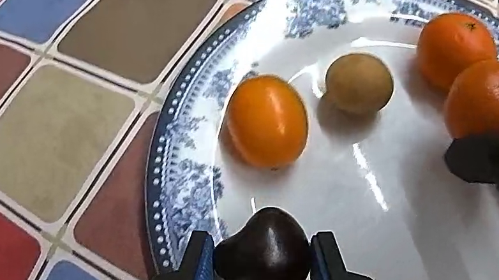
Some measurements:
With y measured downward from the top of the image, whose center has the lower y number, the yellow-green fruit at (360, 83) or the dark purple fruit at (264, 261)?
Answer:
The yellow-green fruit.
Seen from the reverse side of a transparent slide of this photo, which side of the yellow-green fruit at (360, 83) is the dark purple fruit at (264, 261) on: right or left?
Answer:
Right.
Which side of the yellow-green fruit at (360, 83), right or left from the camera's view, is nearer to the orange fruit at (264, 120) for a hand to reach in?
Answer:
Left.
